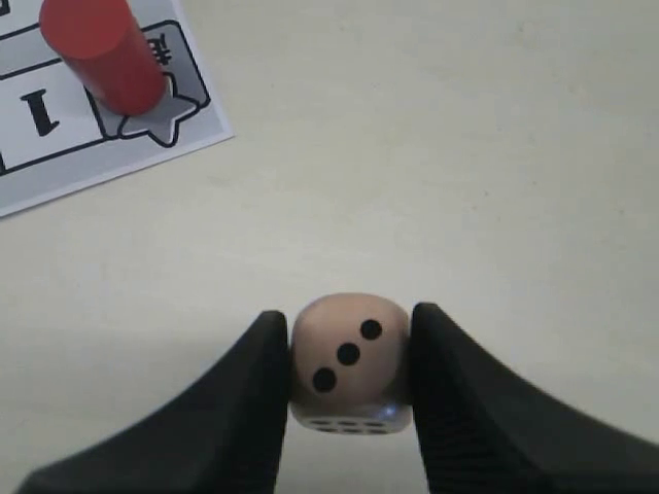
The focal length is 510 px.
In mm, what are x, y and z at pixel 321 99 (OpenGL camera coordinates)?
(-3, 64, -253)

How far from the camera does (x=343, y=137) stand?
0.819ft

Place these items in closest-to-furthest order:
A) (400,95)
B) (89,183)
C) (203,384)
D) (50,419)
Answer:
(203,384) → (50,419) → (89,183) → (400,95)

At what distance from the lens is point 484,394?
0.076m

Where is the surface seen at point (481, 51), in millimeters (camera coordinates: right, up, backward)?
(79, 90, -264)

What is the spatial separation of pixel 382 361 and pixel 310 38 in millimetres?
209

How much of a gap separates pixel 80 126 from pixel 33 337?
98 mm

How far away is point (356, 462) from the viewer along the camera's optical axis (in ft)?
0.723

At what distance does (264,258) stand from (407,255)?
0.067 metres

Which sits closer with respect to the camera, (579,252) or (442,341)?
(442,341)

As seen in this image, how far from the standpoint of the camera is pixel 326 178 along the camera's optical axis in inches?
9.65

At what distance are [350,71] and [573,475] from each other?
0.756ft

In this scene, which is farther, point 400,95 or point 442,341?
point 400,95

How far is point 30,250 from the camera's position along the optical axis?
0.750 ft

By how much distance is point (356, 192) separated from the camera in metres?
0.245

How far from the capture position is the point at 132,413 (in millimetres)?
218

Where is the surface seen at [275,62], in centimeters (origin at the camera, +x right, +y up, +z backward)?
(-2.7, 8.2, -25.5)

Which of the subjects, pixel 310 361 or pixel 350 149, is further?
pixel 350 149

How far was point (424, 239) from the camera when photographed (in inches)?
9.56

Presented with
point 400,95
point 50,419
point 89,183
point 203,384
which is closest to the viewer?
point 203,384

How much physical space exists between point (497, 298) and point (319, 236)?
8.9 centimetres

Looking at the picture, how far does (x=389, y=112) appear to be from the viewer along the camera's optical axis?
0.254 metres
